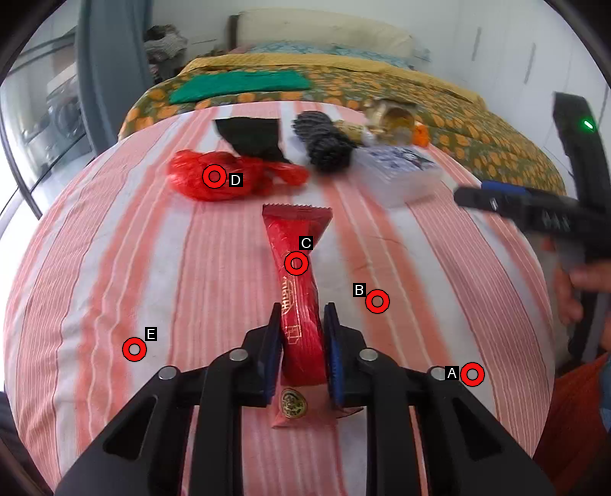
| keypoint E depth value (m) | 0.105 |
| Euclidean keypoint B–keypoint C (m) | 0.060 |
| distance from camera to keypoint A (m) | 0.108 |
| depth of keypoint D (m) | 0.169 |
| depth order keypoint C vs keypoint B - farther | keypoint B |
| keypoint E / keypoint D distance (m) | 0.139 |
